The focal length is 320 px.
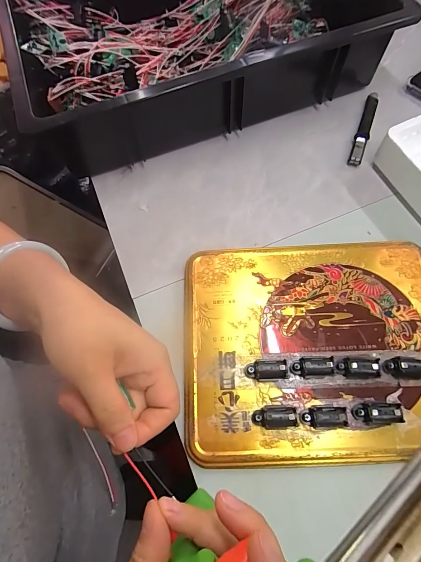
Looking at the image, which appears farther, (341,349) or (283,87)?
(283,87)

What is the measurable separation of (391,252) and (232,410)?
21.7 cm

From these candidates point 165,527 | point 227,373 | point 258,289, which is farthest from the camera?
point 258,289

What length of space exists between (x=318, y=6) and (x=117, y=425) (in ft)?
2.043

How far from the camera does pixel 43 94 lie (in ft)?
1.486

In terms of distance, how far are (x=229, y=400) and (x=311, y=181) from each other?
0.263 m

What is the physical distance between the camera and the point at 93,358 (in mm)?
177

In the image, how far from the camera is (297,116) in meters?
0.424

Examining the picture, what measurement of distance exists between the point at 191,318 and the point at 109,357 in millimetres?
128

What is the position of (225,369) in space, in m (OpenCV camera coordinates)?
(0.013, 0.077, 0.280)

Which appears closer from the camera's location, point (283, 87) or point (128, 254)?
point (128, 254)

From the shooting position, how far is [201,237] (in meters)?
0.354

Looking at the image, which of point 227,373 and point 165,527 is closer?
point 165,527

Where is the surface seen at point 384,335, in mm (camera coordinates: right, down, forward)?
(155, 48, 287)

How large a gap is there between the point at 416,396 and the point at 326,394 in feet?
0.242

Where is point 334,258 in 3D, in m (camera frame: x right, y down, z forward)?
(0.124, -0.023, 0.320)

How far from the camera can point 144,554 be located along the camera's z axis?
149 mm

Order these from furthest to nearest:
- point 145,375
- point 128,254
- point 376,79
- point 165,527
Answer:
point 376,79 → point 128,254 → point 145,375 → point 165,527

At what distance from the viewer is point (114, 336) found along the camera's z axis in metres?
0.186

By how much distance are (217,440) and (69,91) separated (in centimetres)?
38.8

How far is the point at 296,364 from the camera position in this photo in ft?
0.893

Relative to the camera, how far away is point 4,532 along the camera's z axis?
0.152 m

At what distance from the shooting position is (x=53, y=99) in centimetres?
36.0
